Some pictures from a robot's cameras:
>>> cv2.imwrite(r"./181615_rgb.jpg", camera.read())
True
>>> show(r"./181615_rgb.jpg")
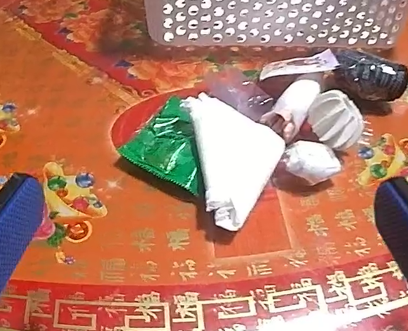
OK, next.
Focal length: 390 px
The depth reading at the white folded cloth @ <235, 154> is 9.8 inches.
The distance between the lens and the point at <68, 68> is 13.9 inches.
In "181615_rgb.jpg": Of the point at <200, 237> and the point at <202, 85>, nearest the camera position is the point at <200, 237>.
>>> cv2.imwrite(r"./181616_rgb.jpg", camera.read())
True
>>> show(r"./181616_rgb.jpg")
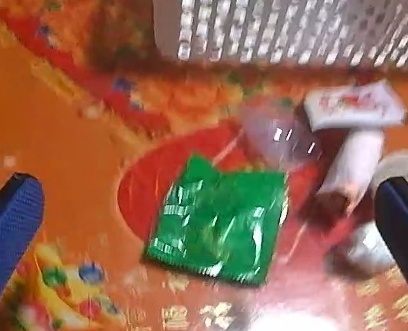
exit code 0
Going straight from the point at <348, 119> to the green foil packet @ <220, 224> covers 4.0 inches.
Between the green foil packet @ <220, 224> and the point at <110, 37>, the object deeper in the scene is the point at <110, 37>.
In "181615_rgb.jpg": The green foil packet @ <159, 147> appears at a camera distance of 10.7 inches.
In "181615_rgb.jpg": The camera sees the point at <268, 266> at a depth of 9.0 inches.
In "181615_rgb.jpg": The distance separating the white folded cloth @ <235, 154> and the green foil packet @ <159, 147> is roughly 2.2 inches.
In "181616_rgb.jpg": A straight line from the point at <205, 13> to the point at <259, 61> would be 2.5 inches long.
